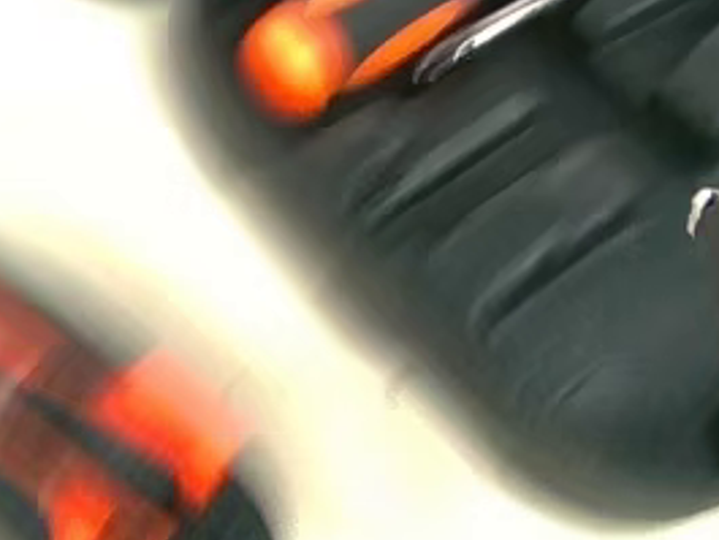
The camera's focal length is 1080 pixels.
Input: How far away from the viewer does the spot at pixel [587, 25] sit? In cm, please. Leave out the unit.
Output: 23
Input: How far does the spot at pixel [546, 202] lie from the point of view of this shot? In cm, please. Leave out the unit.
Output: 20
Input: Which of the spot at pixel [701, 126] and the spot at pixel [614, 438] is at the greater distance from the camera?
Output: spot at pixel [701, 126]
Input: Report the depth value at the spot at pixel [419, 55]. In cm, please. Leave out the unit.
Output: 22
